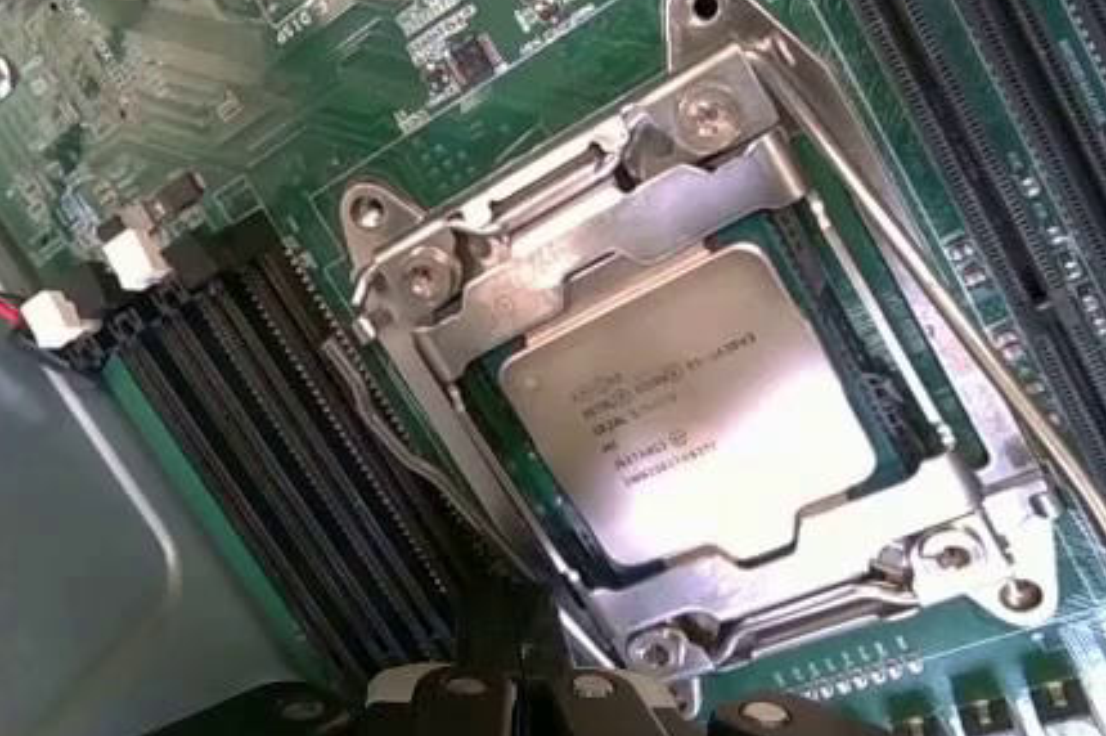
Q: What's the 3D distance the cpu located at 700,402 to the motherboard socket located at 688,204?
1: 1.1 inches
2: 0.7 inches
A: 1
Q: What distance is the motherboard socket located at 688,204 from the camera at?
1: 5.3 inches
2: 8.6 inches
A: 1
Q: Tell me the width of the cpu located at 700,402 in the real world.
1: 0.4 inches
2: 0.9 inches
3: 1.7 inches
A: 3
